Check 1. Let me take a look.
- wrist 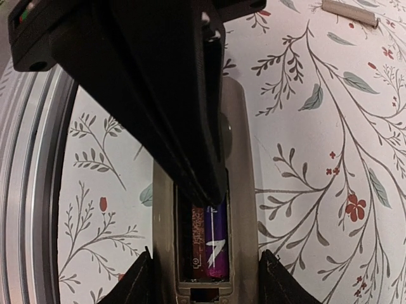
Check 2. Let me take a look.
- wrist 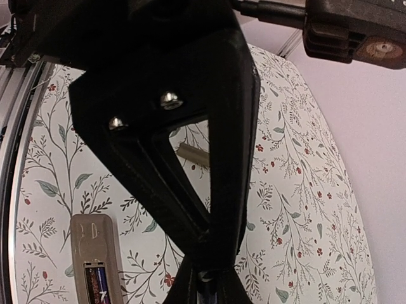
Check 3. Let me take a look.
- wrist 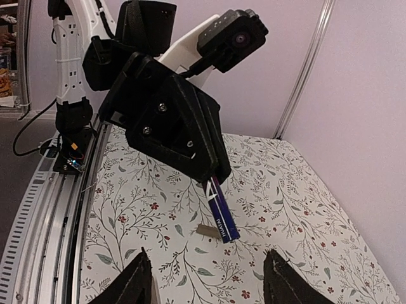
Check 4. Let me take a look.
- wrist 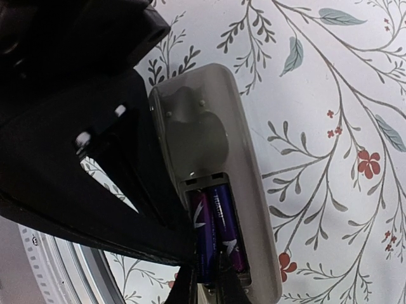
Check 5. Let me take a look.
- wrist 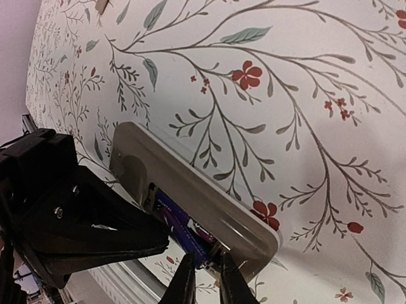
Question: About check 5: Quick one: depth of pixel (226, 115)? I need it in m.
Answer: About 0.113 m.

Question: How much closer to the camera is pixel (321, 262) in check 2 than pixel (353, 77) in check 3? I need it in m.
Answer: 0.238 m.

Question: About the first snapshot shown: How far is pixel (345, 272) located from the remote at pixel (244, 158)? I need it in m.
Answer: About 0.087 m.

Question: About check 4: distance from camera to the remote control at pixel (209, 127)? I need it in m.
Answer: About 0.097 m.

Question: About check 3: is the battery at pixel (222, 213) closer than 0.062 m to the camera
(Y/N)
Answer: N.

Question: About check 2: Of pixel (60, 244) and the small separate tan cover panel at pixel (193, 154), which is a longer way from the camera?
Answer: The small separate tan cover panel at pixel (193, 154).

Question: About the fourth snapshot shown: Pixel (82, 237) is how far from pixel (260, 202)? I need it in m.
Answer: About 0.073 m.

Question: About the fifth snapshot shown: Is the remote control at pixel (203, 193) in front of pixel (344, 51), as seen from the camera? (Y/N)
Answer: N.

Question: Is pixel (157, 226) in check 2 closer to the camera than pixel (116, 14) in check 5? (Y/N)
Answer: N.

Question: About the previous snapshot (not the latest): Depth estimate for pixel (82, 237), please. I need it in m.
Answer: About 0.057 m.

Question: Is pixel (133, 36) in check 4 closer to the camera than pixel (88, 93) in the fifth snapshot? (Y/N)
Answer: Y.

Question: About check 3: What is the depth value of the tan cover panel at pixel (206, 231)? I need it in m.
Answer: About 0.415 m.

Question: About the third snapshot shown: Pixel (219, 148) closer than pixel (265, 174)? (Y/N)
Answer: Y.

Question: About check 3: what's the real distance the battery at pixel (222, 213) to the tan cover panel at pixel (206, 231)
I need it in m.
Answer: About 0.328 m.

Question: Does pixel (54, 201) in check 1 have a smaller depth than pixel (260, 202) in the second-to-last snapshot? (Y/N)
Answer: N.

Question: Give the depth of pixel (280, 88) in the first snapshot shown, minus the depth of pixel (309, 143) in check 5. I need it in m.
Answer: 0.037 m.

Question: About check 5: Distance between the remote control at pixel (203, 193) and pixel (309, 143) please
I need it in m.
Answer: About 0.058 m.

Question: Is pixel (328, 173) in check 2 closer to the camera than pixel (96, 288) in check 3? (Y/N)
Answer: N.

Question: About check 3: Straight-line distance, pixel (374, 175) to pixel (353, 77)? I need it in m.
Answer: About 0.322 m.

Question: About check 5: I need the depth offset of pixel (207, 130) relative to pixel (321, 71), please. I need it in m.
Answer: About 0.039 m.

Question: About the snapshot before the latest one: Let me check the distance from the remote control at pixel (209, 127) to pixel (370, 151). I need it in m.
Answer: About 0.086 m.

